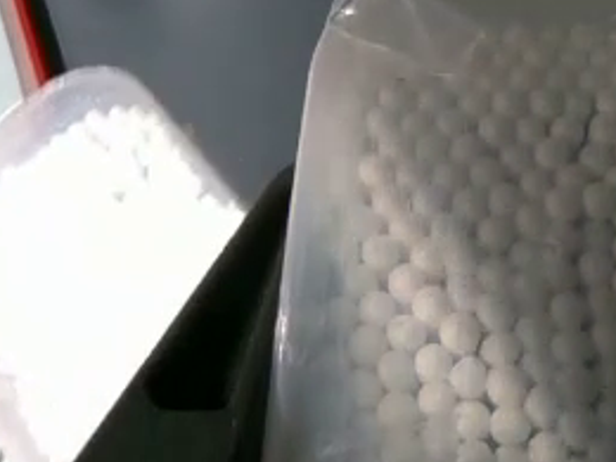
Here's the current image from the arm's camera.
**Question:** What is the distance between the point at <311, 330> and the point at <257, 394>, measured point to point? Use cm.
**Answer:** approx 0.9 cm

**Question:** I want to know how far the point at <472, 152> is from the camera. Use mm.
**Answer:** I'd say 93 mm.

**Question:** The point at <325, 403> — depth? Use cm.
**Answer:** Roughly 8.6 cm.

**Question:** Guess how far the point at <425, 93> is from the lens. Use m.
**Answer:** Maybe 0.098 m.

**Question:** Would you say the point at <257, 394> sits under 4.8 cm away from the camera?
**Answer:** no

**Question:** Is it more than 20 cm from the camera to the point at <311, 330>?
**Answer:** no

